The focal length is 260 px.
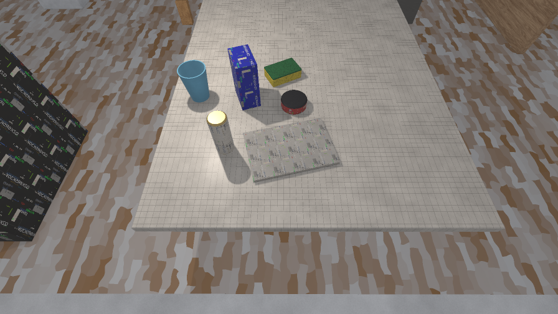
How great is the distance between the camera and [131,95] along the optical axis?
6.391 ft

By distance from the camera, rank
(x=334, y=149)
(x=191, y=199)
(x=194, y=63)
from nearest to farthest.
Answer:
1. (x=191, y=199)
2. (x=334, y=149)
3. (x=194, y=63)

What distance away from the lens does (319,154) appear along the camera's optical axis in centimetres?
76.0

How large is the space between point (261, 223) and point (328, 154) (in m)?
0.273

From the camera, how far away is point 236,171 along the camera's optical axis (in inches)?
29.24

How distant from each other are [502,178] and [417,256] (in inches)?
29.84

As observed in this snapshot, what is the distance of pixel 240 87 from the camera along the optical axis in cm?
78.9

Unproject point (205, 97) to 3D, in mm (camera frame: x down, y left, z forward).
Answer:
(-198, 246, 882)

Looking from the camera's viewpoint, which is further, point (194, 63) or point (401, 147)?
point (194, 63)

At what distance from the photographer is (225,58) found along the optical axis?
1.018 meters

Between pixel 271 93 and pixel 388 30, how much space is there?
2.004ft

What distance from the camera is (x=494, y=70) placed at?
2.076 m

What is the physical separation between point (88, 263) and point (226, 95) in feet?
3.709

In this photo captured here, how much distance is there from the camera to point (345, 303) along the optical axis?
0.805ft

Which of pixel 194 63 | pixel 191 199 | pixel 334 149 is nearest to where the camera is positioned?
pixel 191 199

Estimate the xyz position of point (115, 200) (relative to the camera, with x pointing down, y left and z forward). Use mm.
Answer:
(244, 921, 1490)

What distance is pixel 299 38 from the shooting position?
1088 mm

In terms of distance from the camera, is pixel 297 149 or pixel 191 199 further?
pixel 297 149

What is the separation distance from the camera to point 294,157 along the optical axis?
75.4 centimetres

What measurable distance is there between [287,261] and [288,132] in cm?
77.4

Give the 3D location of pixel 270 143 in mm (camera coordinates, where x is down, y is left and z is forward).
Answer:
(-40, 25, 781)

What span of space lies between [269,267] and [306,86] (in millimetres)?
877

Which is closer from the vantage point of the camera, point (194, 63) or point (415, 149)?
point (415, 149)
